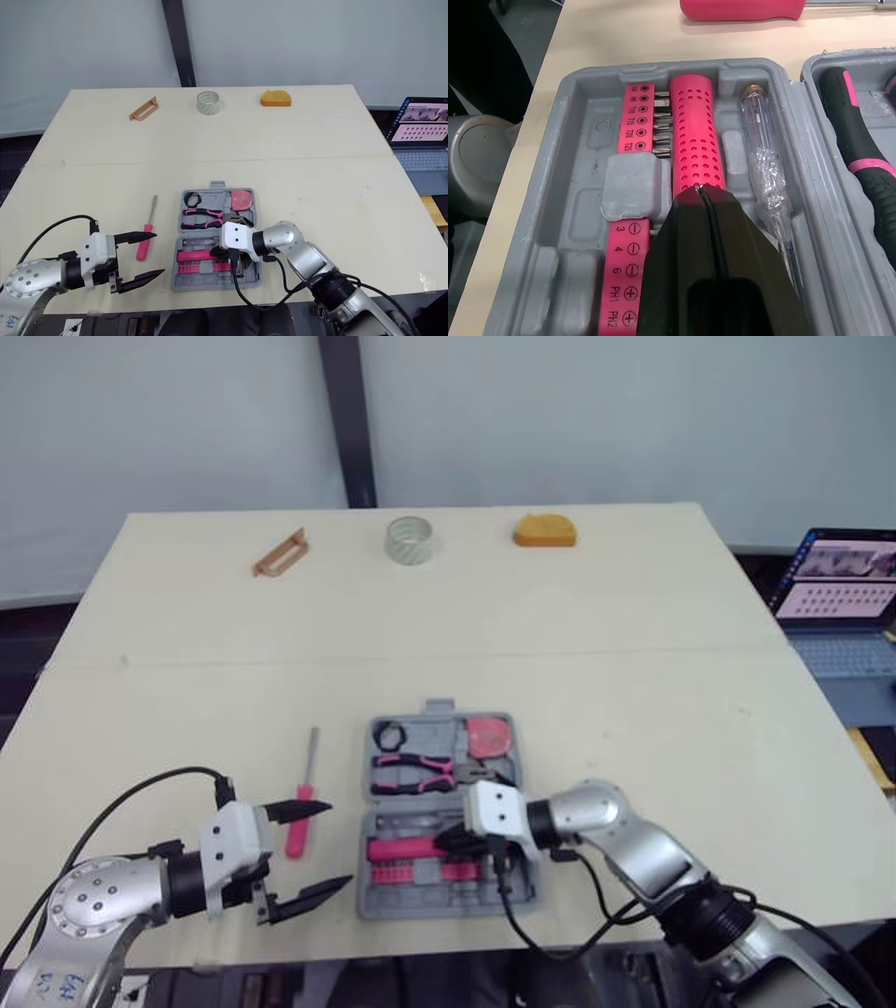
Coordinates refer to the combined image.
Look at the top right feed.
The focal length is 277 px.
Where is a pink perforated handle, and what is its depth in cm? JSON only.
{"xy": [697, 133], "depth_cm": 12.5}
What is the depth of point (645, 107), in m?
0.140
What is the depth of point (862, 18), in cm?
19.0
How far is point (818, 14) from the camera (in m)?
0.195
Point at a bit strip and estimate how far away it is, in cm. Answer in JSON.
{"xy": [633, 140], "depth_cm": 12.9}
